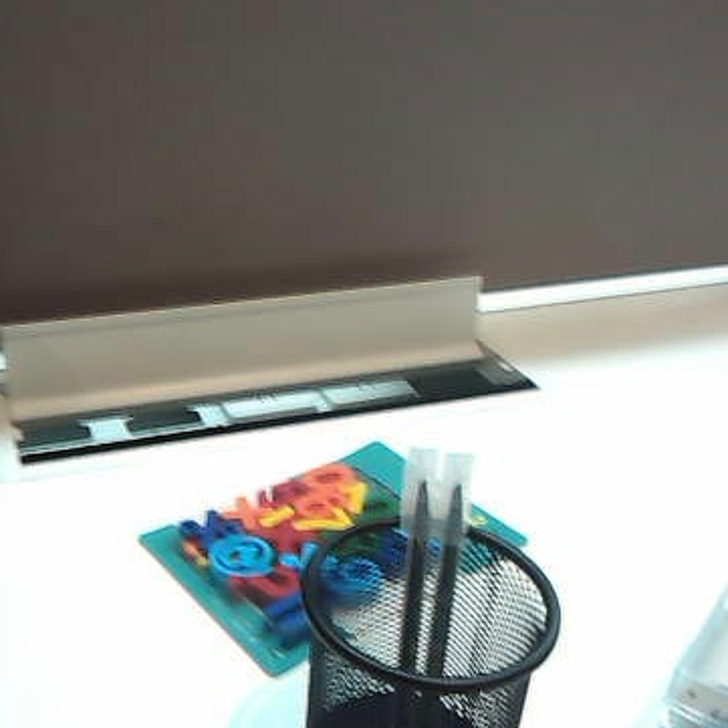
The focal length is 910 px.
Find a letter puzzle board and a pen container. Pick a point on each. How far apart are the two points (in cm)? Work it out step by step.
Letter puzzle board: at (238, 559), depth ≈ 47.5 cm
Pen container: at (418, 676), depth ≈ 28.9 cm
Gap in the image plane ≈ 6.2 cm
Depth gap = 47.5 - 28.9 = 18.6 cm
Total distance = √(gap in the image plane² + depth gap²) = √(6.2² + 18.6²) = 19.6 cm
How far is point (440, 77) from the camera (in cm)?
65.9
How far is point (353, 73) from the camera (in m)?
0.638
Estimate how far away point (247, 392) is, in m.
0.661
